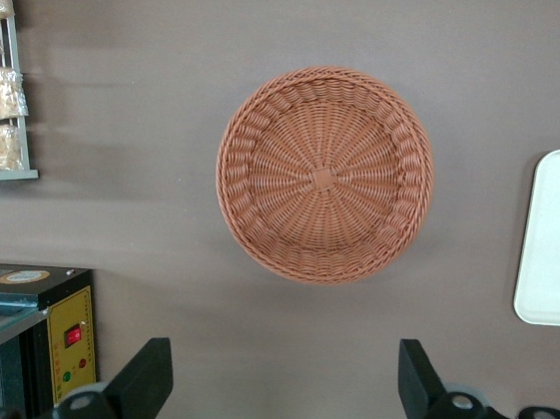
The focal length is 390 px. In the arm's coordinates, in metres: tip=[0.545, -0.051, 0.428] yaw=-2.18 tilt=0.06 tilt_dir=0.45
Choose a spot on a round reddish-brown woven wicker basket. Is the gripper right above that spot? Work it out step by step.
Round reddish-brown woven wicker basket: at (326, 176)
Going straight down, the gripper lands at: (321, 217)
Offset right in the image ≈ 0.008 m
Offset up in the image ≈ 0.060 m
Image right, in the arm's axes = (cos(yaw), sin(yaw)) = (cos(-2.18), sin(-2.18)) = (-0.572, -0.820)
Image up, in the arm's axes = (-sin(yaw), cos(yaw)) = (0.820, -0.572)
Move = offset right × image right + offset up × image up = 0.008 × (-0.572, -0.820) + 0.060 × (0.820, -0.572) = (0.045, -0.041) m
Goal = tip + move = (0.545, -0.051) + (0.045, -0.041) = (0.590, -0.092) m
Length of the move = √(0.045² + (-0.041)²) = 0.061 m
Lined up (within 0.02 m)? 0.061 ≥ 0.02, so no
